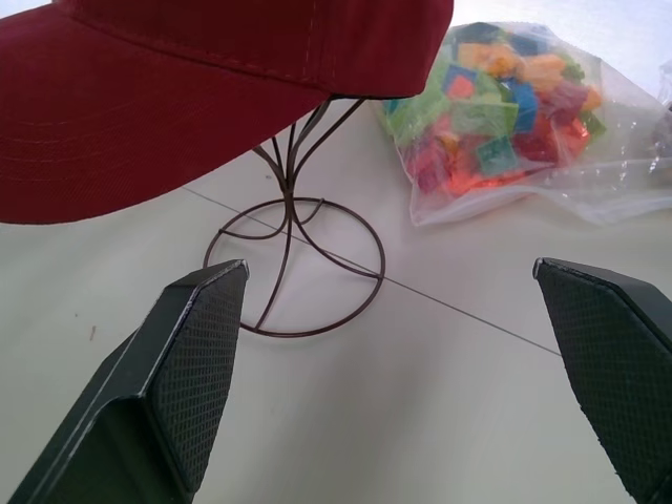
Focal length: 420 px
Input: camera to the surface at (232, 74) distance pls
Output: 15.1 cm
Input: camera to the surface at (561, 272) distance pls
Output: 9.1 cm
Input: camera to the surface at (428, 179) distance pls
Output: 40.4 cm
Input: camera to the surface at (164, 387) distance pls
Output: 6.1 cm
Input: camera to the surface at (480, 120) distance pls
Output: 42.2 cm
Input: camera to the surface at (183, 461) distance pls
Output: 6.5 cm
